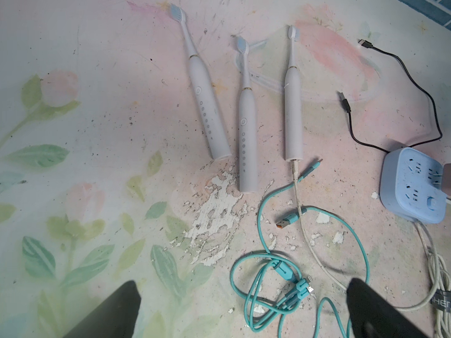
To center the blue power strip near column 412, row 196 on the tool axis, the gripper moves 25.0 cm right and 9.5 cm down.
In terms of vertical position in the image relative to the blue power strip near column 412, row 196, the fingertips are further down.
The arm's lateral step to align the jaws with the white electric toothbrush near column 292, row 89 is 7.3 cm right.
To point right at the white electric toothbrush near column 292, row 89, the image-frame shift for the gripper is up.
